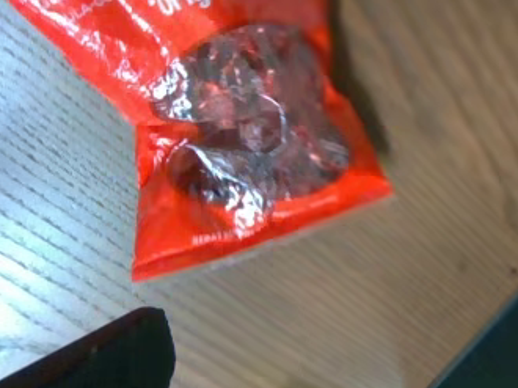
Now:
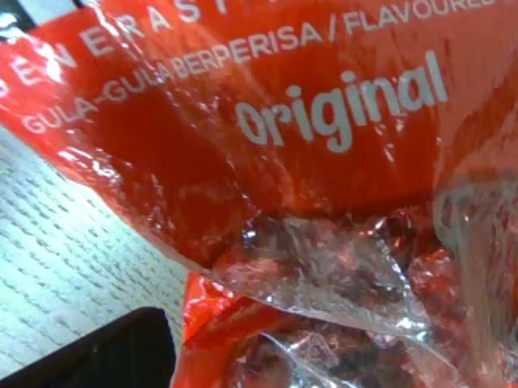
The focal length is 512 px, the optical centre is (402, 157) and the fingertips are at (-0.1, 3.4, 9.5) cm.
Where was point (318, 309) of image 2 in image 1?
[210, 97]
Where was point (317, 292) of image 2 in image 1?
[208, 85]
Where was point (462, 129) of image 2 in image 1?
out of view
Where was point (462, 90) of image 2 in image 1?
out of view
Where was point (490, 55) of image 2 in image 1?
out of view
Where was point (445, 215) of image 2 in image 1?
[261, 40]
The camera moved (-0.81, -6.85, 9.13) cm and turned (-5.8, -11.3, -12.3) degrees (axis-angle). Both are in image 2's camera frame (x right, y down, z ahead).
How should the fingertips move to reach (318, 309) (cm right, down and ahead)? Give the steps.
Match in image 1: (210, 97)
Lens distortion: small
Without the rotation = (210, 97) rotated by (5.8, 11.3, 12.3) degrees = (337, 20)
Disparity in y = 20 - 309 = -289 px
Pixels from centre = 20 - 157 = -137 px
Depth = (focal length · move down - pixels from centre · move ahead) / disparity = (512 · (-6.85) - (-137) · 9.13) / (-289) = (-3507.2 - (-1250.81)) / (-289) = -2256.39 / (-289) = 7.8 cm
Right of the camera = (x - centre x) · depth / focal length = (318 - 402) · 7.8 / 512 = -1.3 cm
Down from the camera = (y - centre y) · depth / focal length = (309 - 157) · 7.8 / 512 = 2.3 cm
From the fingertips = (right, down, depth) - fingertips = (-1.3, 2.3, 7.8) - (-0.1, 3.4, 9.5) = (-1.2, -1.1, -1.7) cm
Between the fingers? maybe
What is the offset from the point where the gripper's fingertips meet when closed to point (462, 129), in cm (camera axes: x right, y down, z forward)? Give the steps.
Match in image 1: out of view, so can't triangulate
Depth ≈ 7.8 cm
Right of the camera = (x - centre x) · depth / focal length = (462 - 402) · 7.8 / 512 = 0.9 cm
Down from the camera = (y - centre y) · depth / focal length = (129 - 157) · 7.8 / 512 = -0.4 cm
From the fingertips = (right, down, depth) - fingertips = (0.9, -0.4, 7.8) - (-0.1, 3.4, 9.5) = (1.0, -3.8, -1.7) cm
Between the fingers? no
